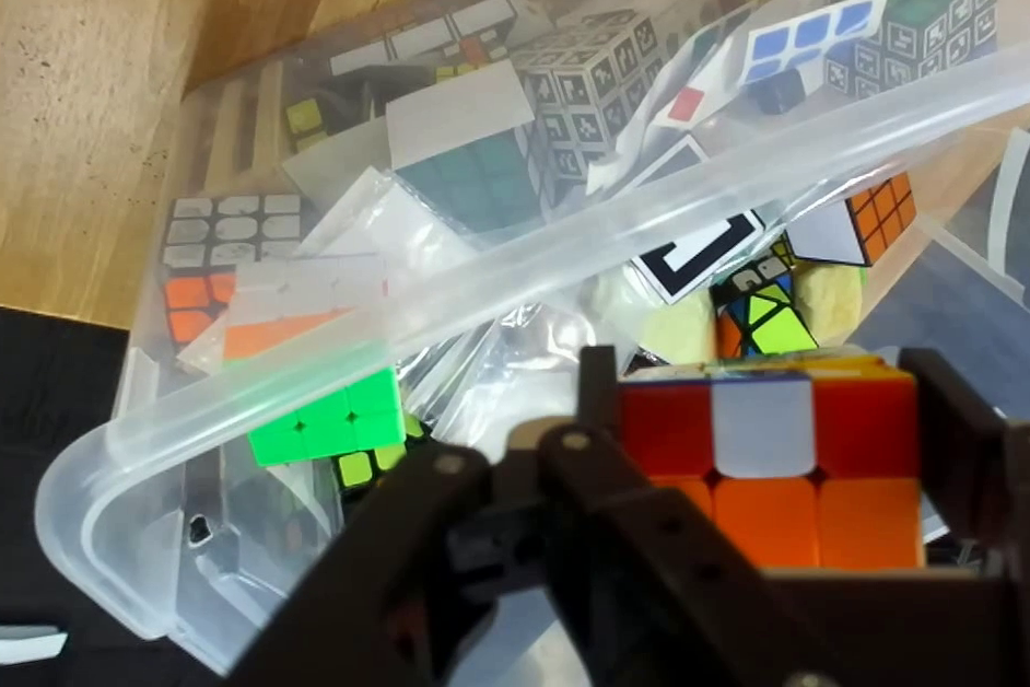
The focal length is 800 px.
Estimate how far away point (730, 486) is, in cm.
14.9
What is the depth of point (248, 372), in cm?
22.1
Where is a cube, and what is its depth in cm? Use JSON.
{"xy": [846, 231], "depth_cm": 44.9}
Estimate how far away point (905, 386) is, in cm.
15.1
